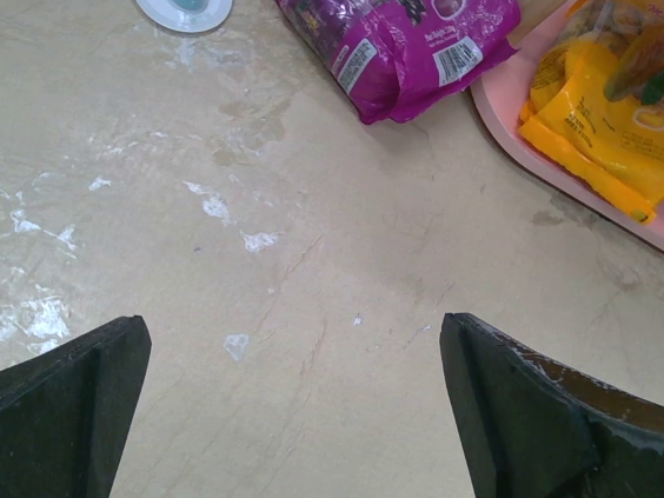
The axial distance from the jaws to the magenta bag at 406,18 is twenty-five centimetres.
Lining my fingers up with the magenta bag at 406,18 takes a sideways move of six centimetres right.
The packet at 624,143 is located thirty-four centimetres from the end effector's fingertips.
